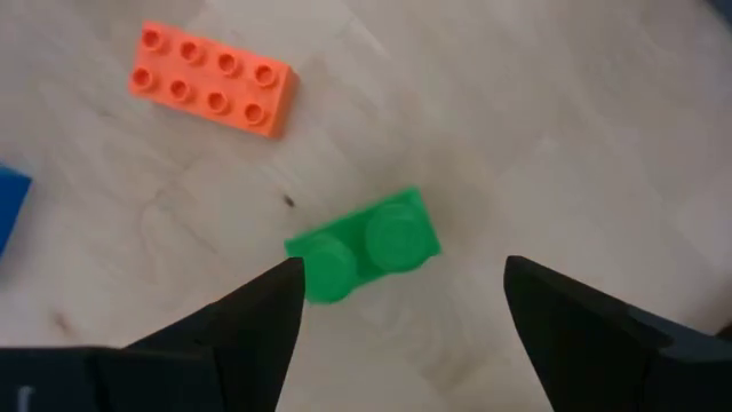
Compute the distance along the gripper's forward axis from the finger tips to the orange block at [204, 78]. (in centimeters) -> That'd be 6.5 centimeters.
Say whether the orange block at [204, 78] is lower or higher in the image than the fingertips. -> In the image, the orange block at [204, 78] appears higher than the fingertips.
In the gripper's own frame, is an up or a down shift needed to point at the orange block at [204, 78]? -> The gripper should go up.
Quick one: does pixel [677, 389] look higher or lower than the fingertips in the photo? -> In the photo, pixel [677, 389] appears lower than the fingertips.
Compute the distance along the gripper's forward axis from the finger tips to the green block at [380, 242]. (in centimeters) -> That'd be 3.3 centimeters.
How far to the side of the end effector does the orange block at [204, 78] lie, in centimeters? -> Just about 7.8 centimeters left.
